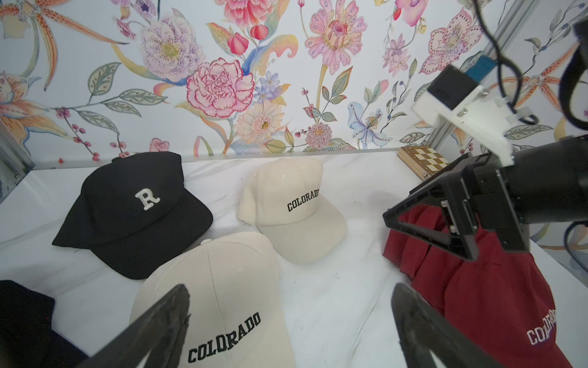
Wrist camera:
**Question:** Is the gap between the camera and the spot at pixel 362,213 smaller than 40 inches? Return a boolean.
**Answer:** True

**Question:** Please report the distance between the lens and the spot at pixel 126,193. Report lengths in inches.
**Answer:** Roughly 13.6 inches.

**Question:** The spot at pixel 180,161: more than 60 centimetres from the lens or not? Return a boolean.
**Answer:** False

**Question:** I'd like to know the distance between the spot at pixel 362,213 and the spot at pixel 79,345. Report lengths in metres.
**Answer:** About 0.499 metres.

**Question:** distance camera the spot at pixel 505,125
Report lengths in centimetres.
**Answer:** 17.0 centimetres, roughly.

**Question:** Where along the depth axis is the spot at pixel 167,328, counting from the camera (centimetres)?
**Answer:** Maybe 8.1 centimetres.

